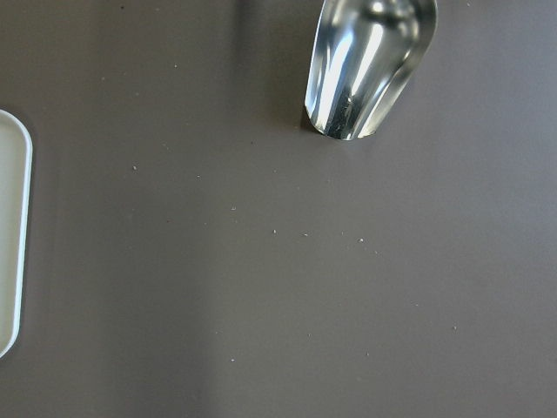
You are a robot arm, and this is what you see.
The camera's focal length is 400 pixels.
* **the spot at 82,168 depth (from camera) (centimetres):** 35.7
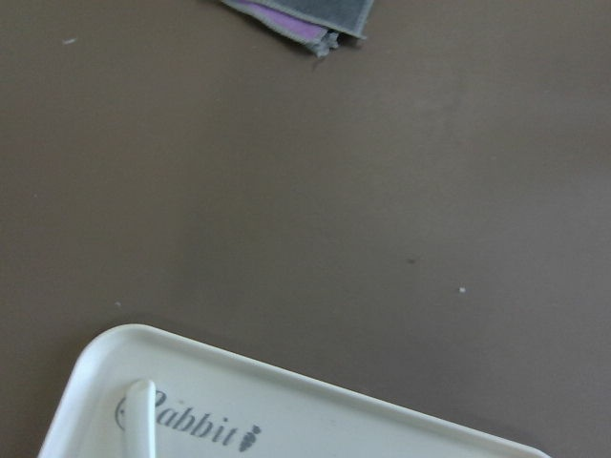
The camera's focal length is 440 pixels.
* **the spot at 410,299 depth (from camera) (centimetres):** 29.5
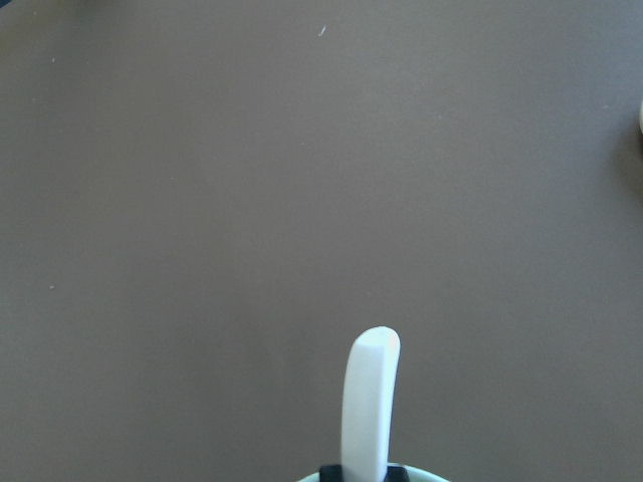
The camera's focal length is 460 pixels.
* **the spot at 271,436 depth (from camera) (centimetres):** 25.5
